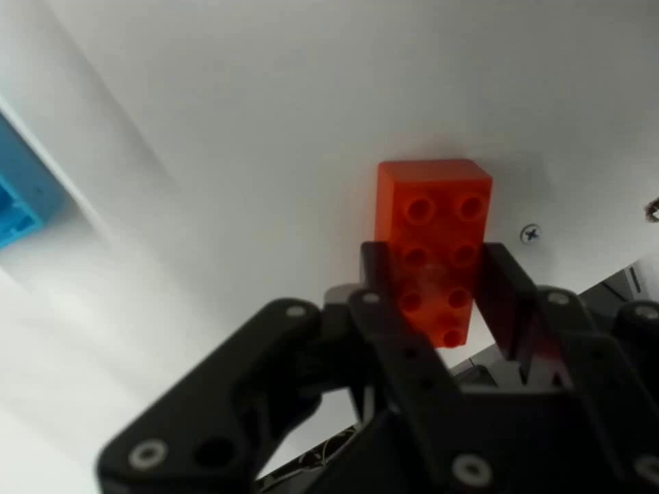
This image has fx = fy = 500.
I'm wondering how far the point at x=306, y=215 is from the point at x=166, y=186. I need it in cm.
About 4.7cm
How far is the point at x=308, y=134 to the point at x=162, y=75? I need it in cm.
About 4.7cm
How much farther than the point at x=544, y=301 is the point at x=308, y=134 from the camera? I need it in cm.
About 4.1cm
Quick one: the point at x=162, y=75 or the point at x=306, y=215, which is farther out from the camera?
The point at x=306, y=215
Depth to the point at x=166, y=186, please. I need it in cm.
About 16.6cm
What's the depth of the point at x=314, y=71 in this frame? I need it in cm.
About 15.7cm
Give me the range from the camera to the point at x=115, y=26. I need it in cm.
About 14.6cm
